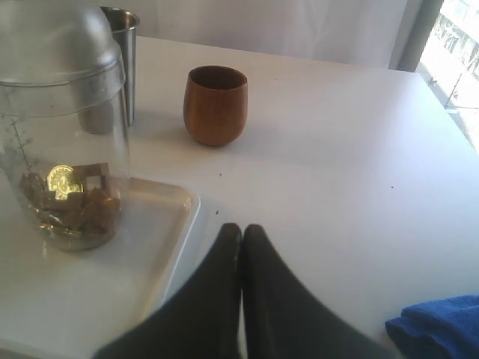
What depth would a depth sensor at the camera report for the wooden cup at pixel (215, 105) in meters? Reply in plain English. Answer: The range from the camera to the wooden cup at pixel (215, 105) is 0.396 m.
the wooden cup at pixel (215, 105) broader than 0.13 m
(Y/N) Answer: N
